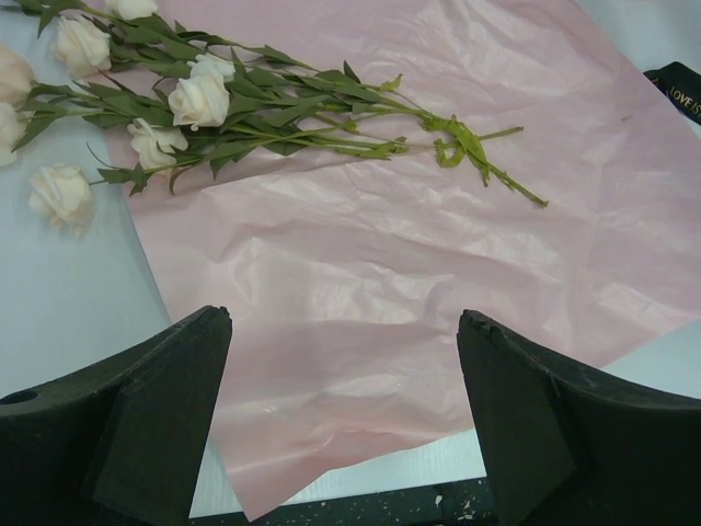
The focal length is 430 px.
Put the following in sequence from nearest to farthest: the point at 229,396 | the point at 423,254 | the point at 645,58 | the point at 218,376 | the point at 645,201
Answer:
the point at 218,376 → the point at 229,396 → the point at 423,254 → the point at 645,201 → the point at 645,58

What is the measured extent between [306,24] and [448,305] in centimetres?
30.0

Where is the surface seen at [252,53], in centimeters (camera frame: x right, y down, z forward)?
(-9.1, -19.4, 39.1)

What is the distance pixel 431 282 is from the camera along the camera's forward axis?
0.368m

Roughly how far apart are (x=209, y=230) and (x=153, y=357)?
24.7cm

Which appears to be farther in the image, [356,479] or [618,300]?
[618,300]

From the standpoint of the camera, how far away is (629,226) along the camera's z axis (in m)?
0.435

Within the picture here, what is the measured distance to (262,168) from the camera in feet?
1.192

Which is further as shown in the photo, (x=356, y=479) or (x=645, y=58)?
(x=645, y=58)

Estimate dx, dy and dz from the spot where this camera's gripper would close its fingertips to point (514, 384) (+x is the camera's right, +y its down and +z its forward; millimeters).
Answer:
(41, 9, -50)

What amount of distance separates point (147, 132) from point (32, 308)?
0.491ft

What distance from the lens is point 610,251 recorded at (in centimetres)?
42.6

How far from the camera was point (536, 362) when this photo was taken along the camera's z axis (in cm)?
9.4

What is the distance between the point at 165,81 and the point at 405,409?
0.326 m

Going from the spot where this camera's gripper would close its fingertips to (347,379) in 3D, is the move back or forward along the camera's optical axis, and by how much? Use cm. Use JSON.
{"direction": "forward", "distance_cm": 17.2}

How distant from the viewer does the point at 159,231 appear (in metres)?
0.318

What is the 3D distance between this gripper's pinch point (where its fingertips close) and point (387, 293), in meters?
0.208

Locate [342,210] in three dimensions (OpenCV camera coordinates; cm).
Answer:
(-0.8, -4.7, 37.0)

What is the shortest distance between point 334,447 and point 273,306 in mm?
113

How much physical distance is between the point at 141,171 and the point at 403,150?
22.7 cm

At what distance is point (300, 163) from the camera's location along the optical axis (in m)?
0.375

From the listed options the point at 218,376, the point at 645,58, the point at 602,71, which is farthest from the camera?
the point at 645,58

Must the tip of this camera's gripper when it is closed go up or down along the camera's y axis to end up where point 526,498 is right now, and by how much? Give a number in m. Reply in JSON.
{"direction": "down", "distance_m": 0.032}

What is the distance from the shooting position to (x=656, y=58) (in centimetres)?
53.6

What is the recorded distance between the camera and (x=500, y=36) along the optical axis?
454mm

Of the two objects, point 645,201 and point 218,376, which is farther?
point 645,201

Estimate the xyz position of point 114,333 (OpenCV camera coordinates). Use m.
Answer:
(-0.171, 0.049, 0.307)
